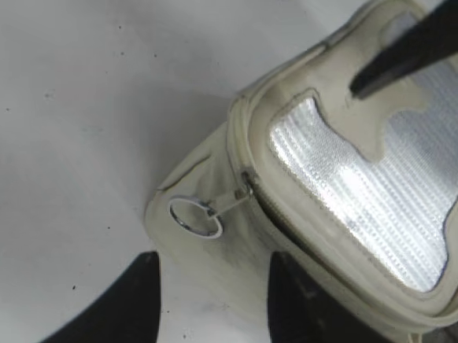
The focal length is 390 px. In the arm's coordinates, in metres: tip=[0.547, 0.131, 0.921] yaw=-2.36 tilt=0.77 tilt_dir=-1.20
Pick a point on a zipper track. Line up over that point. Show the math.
Zipper track: pixel (286, 228)
Going straight down, the gripper lands at: (125, 297)
Gap right in the picture ≈ 0.040 m
Gap up in the picture ≈ 0.026 m
Picture right, in the arm's axes = (cos(yaw), sin(yaw)) = (cos(-2.36), sin(-2.36)) = (-0.710, -0.704)
Picture up, in the arm's axes = (-sin(yaw), cos(yaw)) = (0.704, -0.710)
Move = gap right · picture right + gap up · picture up = 0.040 · (-0.710, -0.704) + 0.026 · (0.704, -0.710) = (-0.010, -0.047) m
Goal = tip + move = (0.547, 0.131) + (-0.010, -0.047) = (0.537, 0.084) m
Distance to move = √((-0.010)² + (-0.047)²) = 0.048 m
Lined up before the move (within 0.02 m)? 0.048 ≥ 0.02, so no
